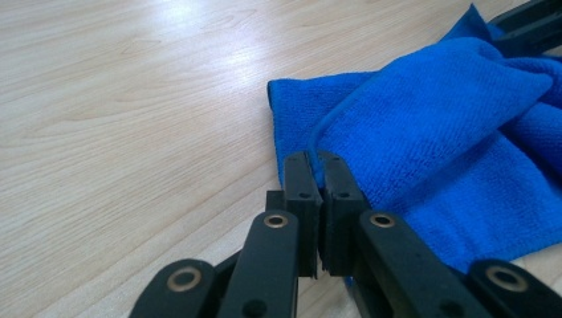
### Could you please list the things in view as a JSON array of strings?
["blue cloth", "black gripper at the bottom", "black gripper-like part at the upper right", "light wood-grain surface"]

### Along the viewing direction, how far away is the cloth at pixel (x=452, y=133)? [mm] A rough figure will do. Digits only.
136

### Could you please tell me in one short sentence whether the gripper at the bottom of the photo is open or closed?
The gripper is closed.

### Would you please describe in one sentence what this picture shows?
A black robotic gripper pinches the edge of a blue cloth on a light wood-grain surface, with another black gripper-like part at the upper right.

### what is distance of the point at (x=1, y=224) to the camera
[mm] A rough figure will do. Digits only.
134

